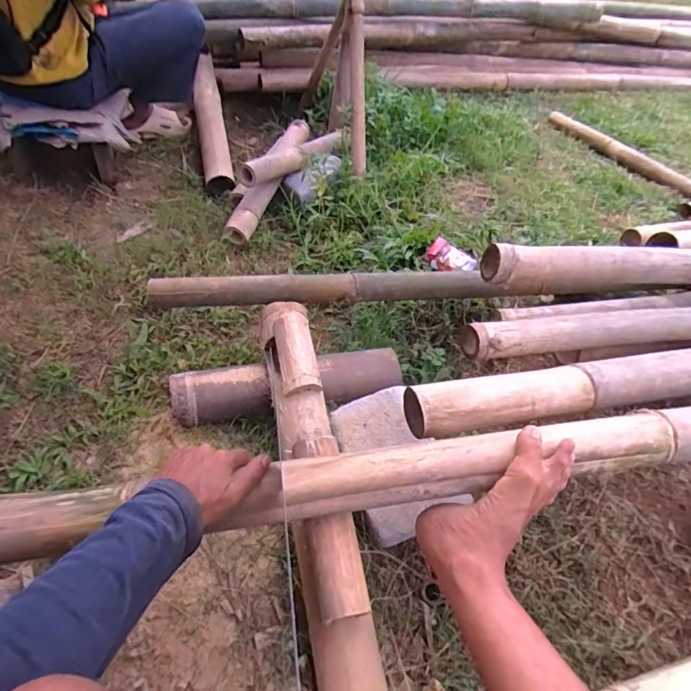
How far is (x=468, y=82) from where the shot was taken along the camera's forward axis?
1932mm

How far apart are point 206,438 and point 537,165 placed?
4.549 ft

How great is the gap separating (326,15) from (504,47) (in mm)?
921

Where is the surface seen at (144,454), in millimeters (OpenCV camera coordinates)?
(-362, 197, 820)

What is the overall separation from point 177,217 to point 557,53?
211.5 cm

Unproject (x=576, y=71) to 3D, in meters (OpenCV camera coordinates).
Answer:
(1.097, -1.302, 2.164)

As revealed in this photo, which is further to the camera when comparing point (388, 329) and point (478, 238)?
point (478, 238)

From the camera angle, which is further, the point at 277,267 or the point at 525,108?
the point at 525,108

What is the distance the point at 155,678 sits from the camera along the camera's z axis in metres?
0.616

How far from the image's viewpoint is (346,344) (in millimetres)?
1020

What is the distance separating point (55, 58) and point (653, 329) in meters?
1.511

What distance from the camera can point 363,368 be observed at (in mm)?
898

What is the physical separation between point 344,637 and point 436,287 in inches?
25.10

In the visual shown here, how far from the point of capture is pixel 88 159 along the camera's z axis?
50.27 inches

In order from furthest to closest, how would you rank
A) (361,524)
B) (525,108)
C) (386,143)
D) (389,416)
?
(525,108)
(386,143)
(389,416)
(361,524)

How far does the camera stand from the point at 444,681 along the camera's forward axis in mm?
651

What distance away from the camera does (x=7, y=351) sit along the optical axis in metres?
0.894

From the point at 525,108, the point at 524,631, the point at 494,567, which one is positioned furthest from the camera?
the point at 525,108

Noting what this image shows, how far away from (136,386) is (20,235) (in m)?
0.571

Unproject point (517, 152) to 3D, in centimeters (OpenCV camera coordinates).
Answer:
(59.7, -66.8, 157.8)

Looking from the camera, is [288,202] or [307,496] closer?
[307,496]

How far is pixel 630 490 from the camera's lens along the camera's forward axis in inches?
30.91

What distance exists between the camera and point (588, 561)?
0.718m
